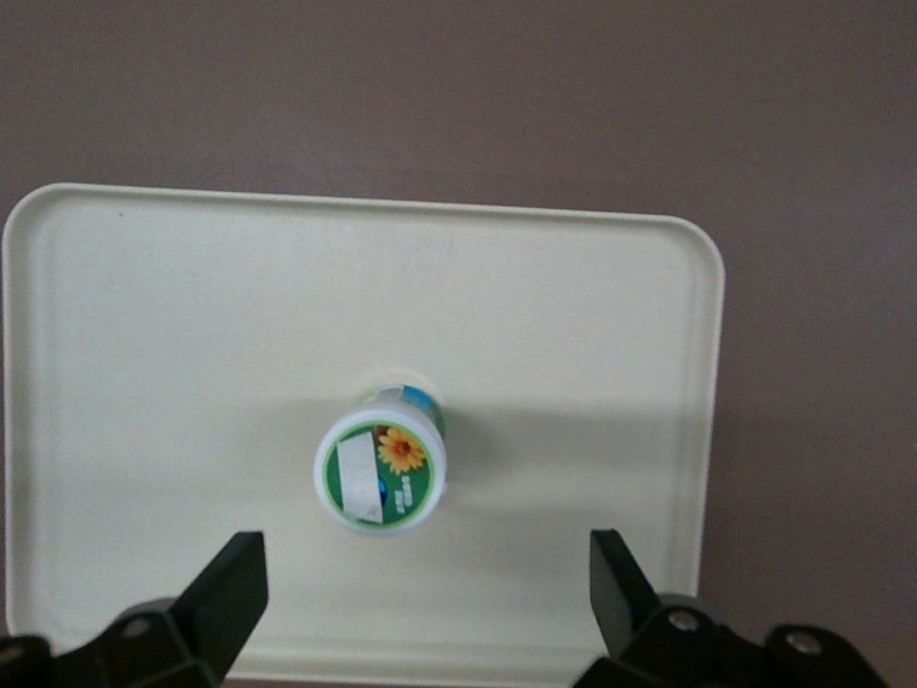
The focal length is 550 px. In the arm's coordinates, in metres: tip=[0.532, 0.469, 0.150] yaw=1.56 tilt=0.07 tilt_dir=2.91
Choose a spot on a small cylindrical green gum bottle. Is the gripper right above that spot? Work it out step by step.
Small cylindrical green gum bottle: at (381, 465)
Where the gripper would land: (439, 466)
Offset right in the picture ≈ -0.024 m
Offset up in the picture ≈ 0.001 m
Picture right, in the arm's axes = (cos(yaw), sin(yaw)) = (cos(1.56), sin(1.56)) = (0.011, 1.000)
Picture up, in the arm's axes = (-sin(yaw), cos(yaw)) = (-1.000, 0.011)
Move = offset right × picture right + offset up × picture up = -0.024 × (0.011, 1.000) + 0.001 × (-1.000, 0.011) = (-0.001, -0.024) m
New position = tip + move = (0.532, 0.469) + (-0.001, -0.024) = (0.531, 0.445) m
Length of the move = √((-0.001)² + (-0.024)²) = 0.024 m
Lined up (within 0.02 m)? 0.024 ≥ 0.02, so no
